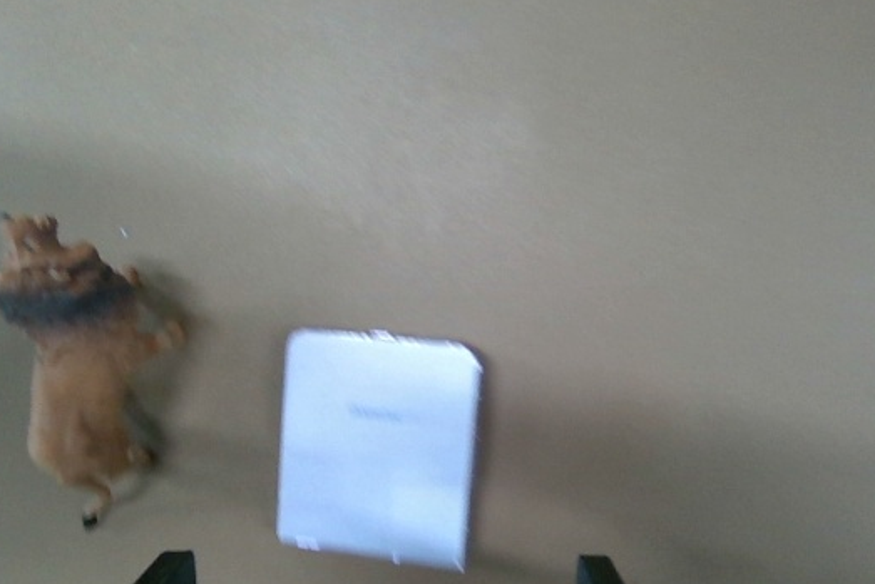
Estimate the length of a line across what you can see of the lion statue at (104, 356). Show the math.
True size ≈ 5.9 cm
Edges: (34, 374), (185, 337)
Size in the image = √((185 - 34)² + (374 - 337)²) = 155 px
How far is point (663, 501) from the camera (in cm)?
24.6
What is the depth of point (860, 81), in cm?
22.6
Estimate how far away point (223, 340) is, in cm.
26.4
